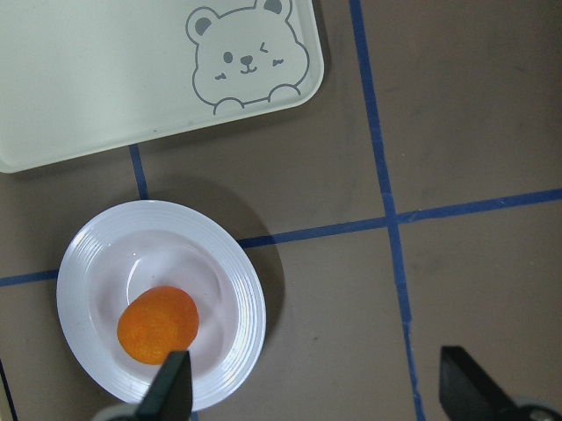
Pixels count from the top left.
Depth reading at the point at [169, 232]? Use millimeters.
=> 402 millimeters
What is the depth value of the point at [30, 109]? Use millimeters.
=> 432 millimeters
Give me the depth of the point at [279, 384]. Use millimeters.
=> 433 millimeters
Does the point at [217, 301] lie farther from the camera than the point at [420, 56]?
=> yes
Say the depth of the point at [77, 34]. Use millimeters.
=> 412 millimeters
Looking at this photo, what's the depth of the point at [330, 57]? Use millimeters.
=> 377 millimeters
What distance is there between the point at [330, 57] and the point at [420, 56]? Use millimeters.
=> 80 millimeters
